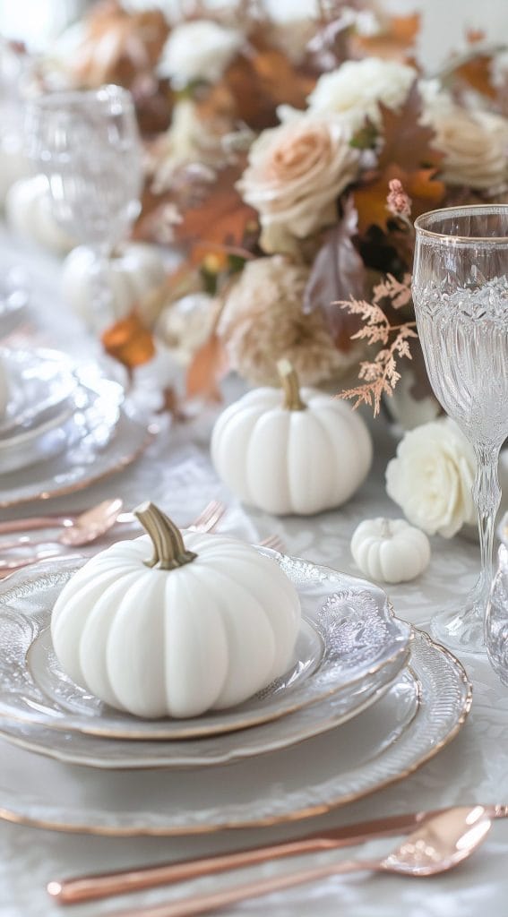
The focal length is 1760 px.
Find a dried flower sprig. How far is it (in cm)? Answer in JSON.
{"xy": [381, 333], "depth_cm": 92.5}
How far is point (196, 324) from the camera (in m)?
1.344
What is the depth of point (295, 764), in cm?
79.7
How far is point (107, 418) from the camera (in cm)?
120.3
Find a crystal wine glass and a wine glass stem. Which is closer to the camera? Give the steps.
Crystal wine glass: pixel (89, 172), depth ≈ 134.9 cm
Wine glass stem: pixel (486, 513), depth ≈ 92.4 cm
Comparison: 92.4 < 134.9
Closer: wine glass stem
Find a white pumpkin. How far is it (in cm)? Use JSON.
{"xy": [176, 622], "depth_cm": 78.3}
